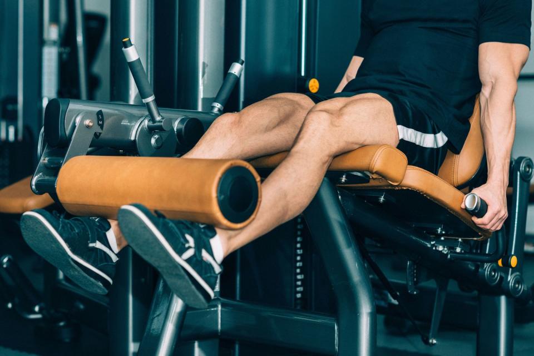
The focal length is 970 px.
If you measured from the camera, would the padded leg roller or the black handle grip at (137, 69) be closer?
The padded leg roller, I think.
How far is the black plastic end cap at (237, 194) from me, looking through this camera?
1.97 m.
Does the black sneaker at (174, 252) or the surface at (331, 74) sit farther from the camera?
It's the surface at (331, 74).
